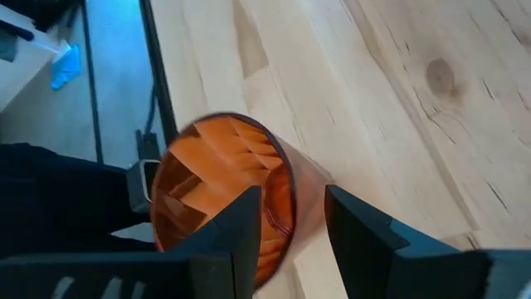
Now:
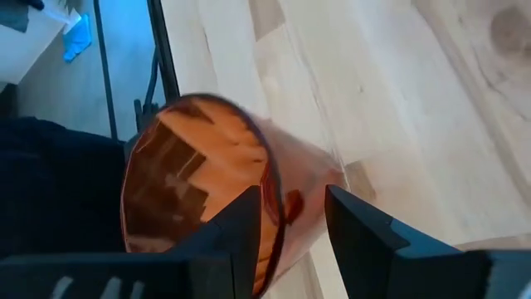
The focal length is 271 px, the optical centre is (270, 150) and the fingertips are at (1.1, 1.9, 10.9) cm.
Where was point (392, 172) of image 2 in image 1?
[358, 188]
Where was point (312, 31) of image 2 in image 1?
[291, 73]
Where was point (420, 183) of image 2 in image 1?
[381, 197]
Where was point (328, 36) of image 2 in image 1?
[304, 78]
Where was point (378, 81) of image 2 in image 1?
[346, 114]
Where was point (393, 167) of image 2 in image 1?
[359, 184]
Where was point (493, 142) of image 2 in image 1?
[434, 162]
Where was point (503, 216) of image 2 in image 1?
[445, 220]
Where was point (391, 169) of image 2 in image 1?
[358, 185]
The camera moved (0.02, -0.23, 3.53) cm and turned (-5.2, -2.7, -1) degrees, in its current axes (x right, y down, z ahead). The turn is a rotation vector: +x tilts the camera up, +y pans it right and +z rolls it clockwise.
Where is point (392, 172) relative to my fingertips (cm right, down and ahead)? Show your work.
In image 1: (358, 188)
Lens distortion: small
Corrected for the turn = (358, 188) rotated by (5.2, 2.7, 1) degrees = (371, 165)
Disparity in x = 371 - 392 = -21 px
Pixels from centre = 371 - 270 = 101 px
Depth = (focal length * move right - pixels from centre * move ahead) / disparity = (271 * 0.02 - 101 * 3.53) / (-21) = (5.42 - 356.53) / (-21) = -351.11 / (-21) = 16.7 cm
Right of the camera = (x - centre x) * depth / focal length = (392 - 270) * 16.7 / 271 = 7.5 cm
Down from the camera = (y - centre y) * depth / focal length = (172 - 150) * 16.7 / 271 = 1.4 cm
From the fingertips = (right, down, depth) - fingertips = (7.5, 1.4, 16.7) - (1.1, 1.9, 10.9) = (6.4, -0.5, 5.8) cm
If I closed now, would that point be between the fingertips? no
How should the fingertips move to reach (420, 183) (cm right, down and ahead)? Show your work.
In image 1: (381, 197)
Lens distortion: small
Corrected for the turn = (381, 197) rotated by (5.2, 2.7, 1) degrees = (394, 175)
Disparity in x = 394 - 420 = -26 px
Pixels from centre = 394 - 270 = 124 px
Depth = (focal length * move right - pixels from centre * move ahead) / disparity = (271 * 0.02 - 124 * 3.53) / (-26) = (5.42 - 437.72) / (-26) = -432.3 / (-26) = 16.6 cm
Right of the camera = (x - centre x) * depth / focal length = (420 - 270) * 16.6 / 271 = 9.2 cm
Down from the camera = (y - centre y) * depth / focal length = (183 - 150) * 16.6 / 271 = 2.0 cm
From the fingertips = (right, down, depth) - fingertips = (9.2, 2.0, 16.6) - (1.1, 1.9, 10.9) = (8.1, 0.1, 5.7) cm
If I closed now, would that point be between the fingertips? no
